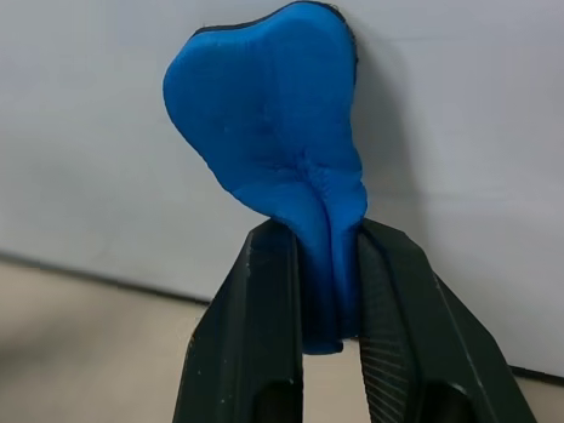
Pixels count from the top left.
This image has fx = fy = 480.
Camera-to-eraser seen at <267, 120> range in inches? 3.6 in
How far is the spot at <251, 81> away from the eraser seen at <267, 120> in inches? 0.3 in
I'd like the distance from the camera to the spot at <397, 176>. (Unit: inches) 4.3 in
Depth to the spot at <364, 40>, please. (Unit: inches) 3.6 in
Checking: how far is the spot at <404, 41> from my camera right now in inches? 3.6 in
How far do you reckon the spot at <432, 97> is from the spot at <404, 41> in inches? 0.5 in
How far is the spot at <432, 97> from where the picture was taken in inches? 3.8 in
